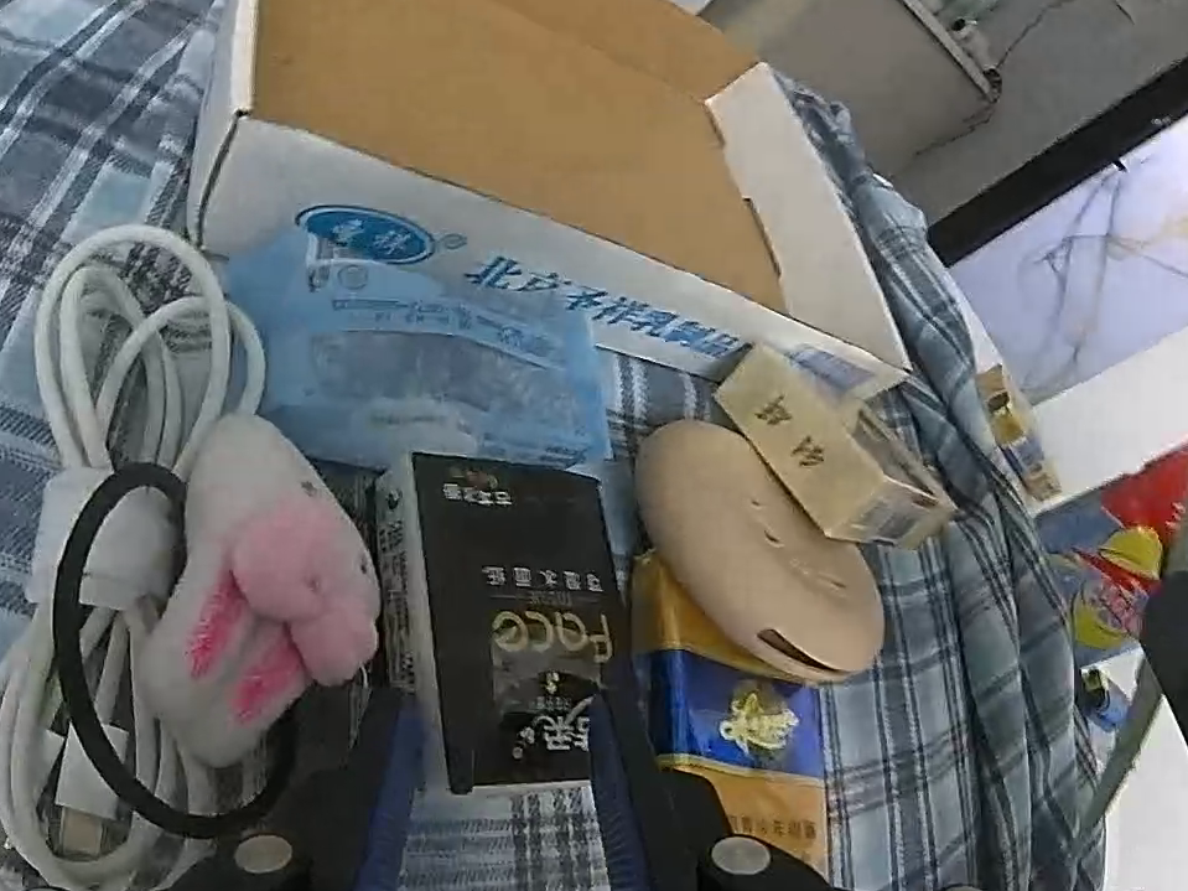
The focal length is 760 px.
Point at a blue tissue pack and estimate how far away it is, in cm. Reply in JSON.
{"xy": [385, 362], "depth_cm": 13.6}
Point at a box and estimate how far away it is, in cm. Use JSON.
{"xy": [434, 83], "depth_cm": 21.9}
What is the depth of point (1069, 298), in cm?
147.6
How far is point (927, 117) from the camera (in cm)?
144.6
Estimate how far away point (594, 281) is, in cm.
17.8
